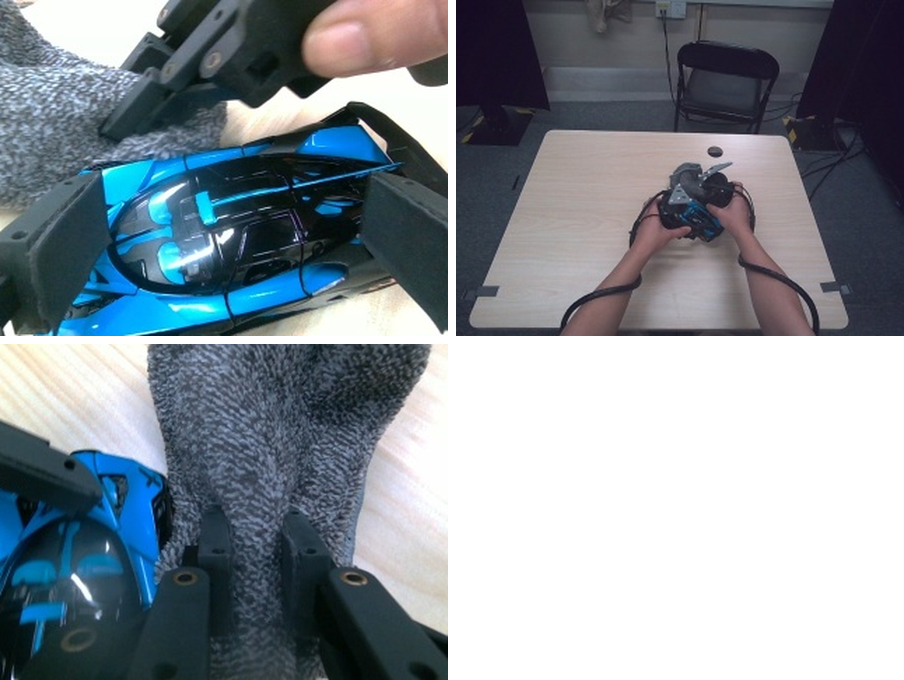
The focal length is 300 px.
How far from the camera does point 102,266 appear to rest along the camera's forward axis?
0.293 feet

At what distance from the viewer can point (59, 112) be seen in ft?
0.35

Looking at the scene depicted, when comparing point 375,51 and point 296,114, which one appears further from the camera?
point 296,114

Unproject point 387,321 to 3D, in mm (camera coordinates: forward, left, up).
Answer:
(114, -59, -56)

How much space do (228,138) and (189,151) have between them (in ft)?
0.14

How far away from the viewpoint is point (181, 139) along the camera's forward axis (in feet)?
0.40

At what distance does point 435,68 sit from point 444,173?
0.128ft

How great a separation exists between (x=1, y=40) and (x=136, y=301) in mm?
120

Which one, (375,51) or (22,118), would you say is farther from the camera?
(22,118)

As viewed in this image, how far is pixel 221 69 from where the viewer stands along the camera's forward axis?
80 mm

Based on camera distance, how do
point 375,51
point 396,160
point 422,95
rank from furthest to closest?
point 422,95, point 396,160, point 375,51

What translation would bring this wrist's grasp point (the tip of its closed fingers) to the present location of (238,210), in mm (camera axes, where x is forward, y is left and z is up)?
(-16, -2, -6)

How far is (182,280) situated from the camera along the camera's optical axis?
0.298 feet

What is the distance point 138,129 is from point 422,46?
0.300ft

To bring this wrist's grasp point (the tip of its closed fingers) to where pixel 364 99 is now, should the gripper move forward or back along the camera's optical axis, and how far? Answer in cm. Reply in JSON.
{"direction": "forward", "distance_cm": 7.7}

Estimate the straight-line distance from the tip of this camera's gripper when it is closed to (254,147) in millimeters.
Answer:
21

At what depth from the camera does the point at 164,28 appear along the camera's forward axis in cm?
12.2

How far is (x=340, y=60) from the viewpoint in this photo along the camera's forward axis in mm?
73

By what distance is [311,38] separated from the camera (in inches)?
2.88

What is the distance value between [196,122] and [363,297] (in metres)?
0.09

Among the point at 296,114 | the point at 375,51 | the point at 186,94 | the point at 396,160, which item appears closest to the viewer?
the point at 375,51

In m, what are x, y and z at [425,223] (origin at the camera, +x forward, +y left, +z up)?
(0.070, -0.045, -0.012)

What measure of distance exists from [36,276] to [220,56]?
0.216 feet

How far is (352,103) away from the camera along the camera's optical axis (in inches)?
5.35

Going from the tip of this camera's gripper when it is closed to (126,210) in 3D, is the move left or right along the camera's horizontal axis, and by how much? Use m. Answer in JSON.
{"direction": "left", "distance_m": 0.036}

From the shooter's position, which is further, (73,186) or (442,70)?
(442,70)

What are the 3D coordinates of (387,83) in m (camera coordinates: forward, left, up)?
(0.205, -0.106, 0.055)
